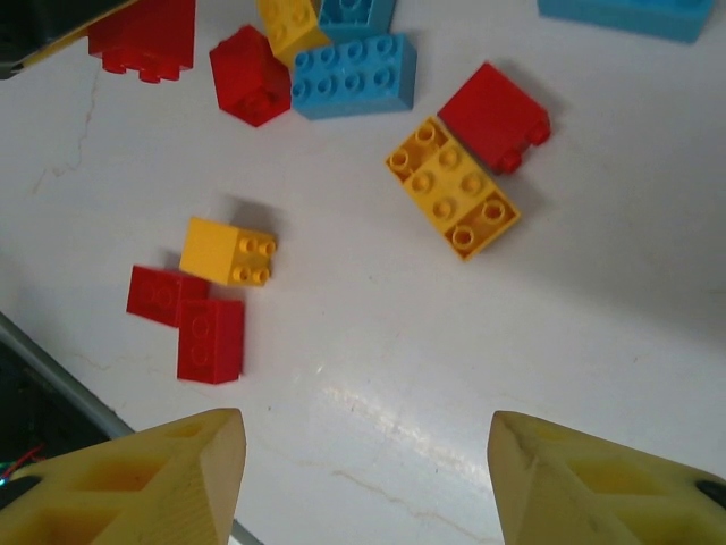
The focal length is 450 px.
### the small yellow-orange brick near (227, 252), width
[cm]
3.2 cm

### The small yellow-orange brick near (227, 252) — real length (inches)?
1.9 in

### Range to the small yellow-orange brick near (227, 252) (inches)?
9.4 in

